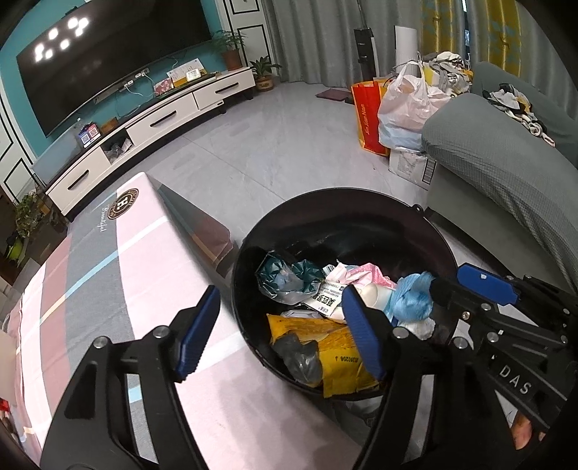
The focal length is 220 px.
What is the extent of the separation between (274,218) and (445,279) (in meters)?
0.182

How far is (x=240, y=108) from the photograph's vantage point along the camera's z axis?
5.723 ft

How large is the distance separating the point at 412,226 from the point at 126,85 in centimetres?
210.6

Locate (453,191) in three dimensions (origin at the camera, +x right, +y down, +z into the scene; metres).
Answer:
(0.493, -0.116, 0.480)

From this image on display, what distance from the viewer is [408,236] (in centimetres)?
23.5

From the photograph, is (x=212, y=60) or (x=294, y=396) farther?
(x=212, y=60)

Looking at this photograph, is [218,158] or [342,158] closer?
[342,158]

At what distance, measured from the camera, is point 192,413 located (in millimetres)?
133

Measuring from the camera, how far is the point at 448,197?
509mm

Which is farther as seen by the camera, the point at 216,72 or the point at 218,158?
the point at 216,72

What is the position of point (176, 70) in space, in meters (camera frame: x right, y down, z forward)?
(-0.920, -1.428, 1.415)

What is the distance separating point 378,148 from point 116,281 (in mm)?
1111

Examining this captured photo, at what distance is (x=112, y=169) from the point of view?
131.8cm

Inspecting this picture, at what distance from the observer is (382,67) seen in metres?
1.234

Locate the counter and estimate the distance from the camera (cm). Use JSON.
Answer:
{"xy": [108, 289], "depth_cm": 23.0}

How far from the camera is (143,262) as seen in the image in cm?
24.9

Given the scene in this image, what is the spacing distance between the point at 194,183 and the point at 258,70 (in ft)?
5.199

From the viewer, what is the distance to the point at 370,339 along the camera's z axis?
0.074m
